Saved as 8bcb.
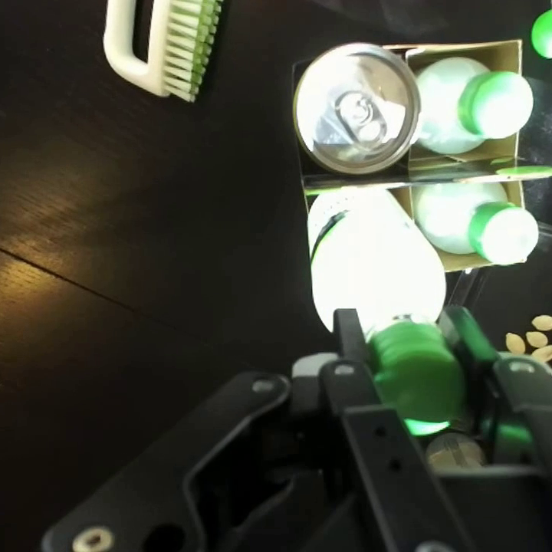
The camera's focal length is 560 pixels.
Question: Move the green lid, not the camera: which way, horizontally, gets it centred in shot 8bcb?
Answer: left

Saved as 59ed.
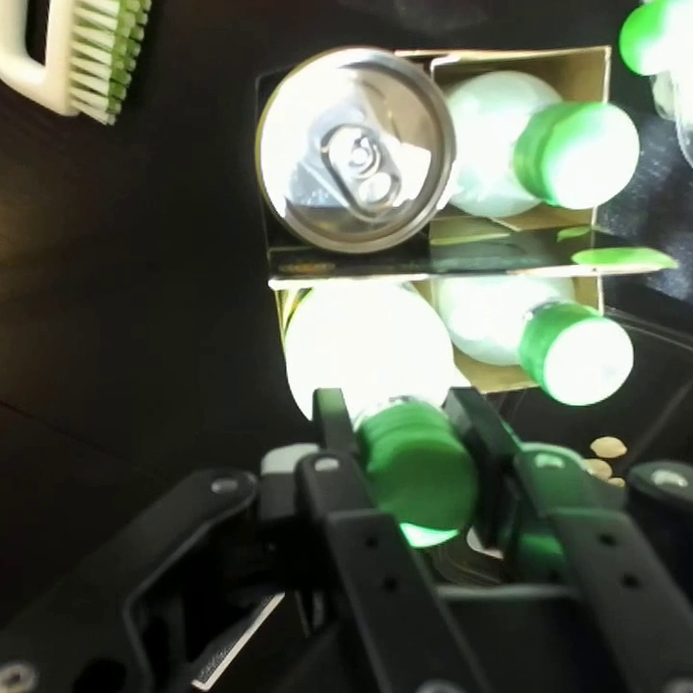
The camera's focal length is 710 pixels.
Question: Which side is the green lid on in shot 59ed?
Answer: right

